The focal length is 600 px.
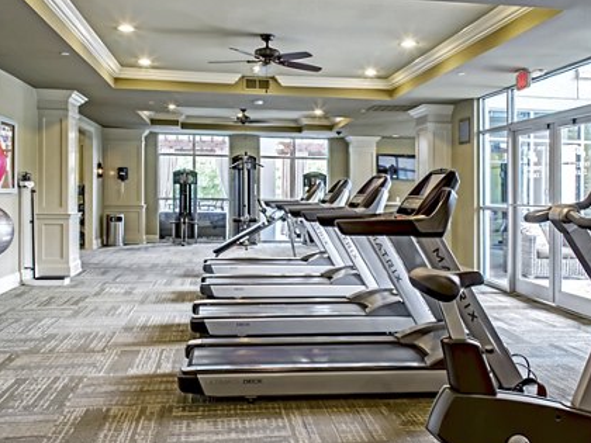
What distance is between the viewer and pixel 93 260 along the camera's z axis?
978 centimetres

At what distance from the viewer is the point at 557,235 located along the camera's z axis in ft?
20.1

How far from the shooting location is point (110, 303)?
19.9ft

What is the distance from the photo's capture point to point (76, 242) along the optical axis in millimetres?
8223

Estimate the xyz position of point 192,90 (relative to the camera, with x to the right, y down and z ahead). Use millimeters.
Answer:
(-1378, -1744, 7979)

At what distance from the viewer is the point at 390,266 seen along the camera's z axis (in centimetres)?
388

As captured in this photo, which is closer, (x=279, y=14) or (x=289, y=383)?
(x=289, y=383)

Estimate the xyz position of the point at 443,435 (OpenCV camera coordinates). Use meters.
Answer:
(0.46, 0.66, 1.84)

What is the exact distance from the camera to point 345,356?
11.5 ft

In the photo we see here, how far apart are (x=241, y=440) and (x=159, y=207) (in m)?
11.8

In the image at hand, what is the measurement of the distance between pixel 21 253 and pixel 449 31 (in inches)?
215

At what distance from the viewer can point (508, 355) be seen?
322 cm

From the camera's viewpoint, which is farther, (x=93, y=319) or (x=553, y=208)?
(x=93, y=319)

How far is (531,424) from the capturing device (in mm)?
1884

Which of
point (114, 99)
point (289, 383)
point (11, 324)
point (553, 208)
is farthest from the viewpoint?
point (114, 99)

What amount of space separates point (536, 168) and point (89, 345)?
4929 mm

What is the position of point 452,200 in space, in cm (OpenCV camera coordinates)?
(67, -9, 254)

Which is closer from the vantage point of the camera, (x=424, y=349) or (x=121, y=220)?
(x=424, y=349)

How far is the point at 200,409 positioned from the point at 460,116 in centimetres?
636

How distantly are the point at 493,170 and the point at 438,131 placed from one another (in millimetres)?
1198

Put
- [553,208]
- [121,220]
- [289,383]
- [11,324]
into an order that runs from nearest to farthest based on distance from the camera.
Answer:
[553,208] < [289,383] < [11,324] < [121,220]

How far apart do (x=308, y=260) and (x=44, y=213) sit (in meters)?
3.46

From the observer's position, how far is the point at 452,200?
8.35 ft
